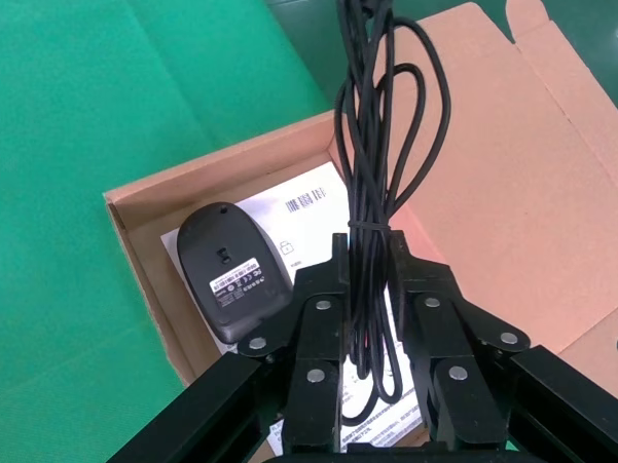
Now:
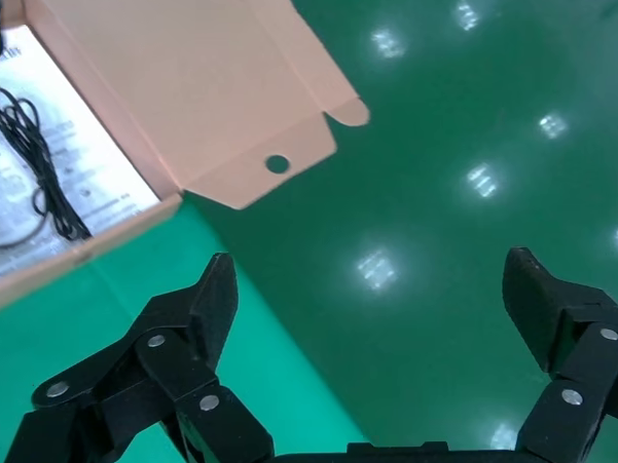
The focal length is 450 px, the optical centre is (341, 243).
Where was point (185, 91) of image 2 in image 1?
[520, 253]
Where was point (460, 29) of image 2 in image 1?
out of view
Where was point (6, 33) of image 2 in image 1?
[314, 178]
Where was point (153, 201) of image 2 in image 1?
hidden
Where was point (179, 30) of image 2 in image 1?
[506, 172]
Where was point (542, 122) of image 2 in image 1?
out of view
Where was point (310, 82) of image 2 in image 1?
out of view
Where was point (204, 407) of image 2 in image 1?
on the gripper
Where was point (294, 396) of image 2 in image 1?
out of view
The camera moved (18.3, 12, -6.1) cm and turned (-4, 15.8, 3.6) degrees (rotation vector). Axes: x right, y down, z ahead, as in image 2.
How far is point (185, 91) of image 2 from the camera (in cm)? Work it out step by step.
Same point in image 1: (520, 253)
Lens distortion: small
Without the rotation = (520, 253) rotated by (4, -15.8, -3.6) degrees = (387, 215)
Disparity in x = 387 − 185 = 202 px
Pixels from centre = 387 − 341 = 46 px
Depth = (focal length × move right − pixels from centre × move ahead) / disparity = (450 × 18.3 − 46 × (-6.1)) / 202 = (8235 − (-280.6)) / 202 = 8515.6 / 202 = 42.2 cm
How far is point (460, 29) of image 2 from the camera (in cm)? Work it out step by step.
Same point in image 1: out of view, so can't triangulate
Estimated depth ≈ 72.8 cm
